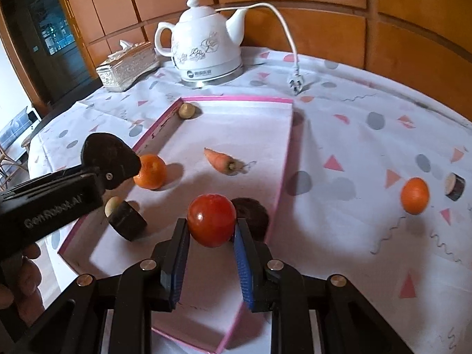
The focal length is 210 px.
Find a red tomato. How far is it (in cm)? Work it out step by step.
Location: (212, 215)
Edges: (211, 194), (211, 247)
Span in the image = 247 − 194 = 53 px
Actual span ≈ 3.0 cm
Depth = focal length × actual span ÷ span in the image = 210 × 3.0 ÷ 53 = 11.9 cm
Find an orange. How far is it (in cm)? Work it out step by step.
Location: (151, 178)
Edges: (146, 188), (156, 155)
Span in the image = √((156 − 146)² + (188 − 155)²) = 34 px
Actual span ≈ 4.0 cm
Depth = focal length × actual span ÷ span in the image = 210 × 4.0 ÷ 34 = 24.7 cm
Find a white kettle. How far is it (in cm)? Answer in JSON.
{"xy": [204, 53], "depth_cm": 38.1}
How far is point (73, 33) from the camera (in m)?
1.83
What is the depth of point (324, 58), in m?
0.38
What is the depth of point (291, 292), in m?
0.06
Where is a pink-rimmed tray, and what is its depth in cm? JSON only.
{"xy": [247, 128], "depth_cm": 29.1}
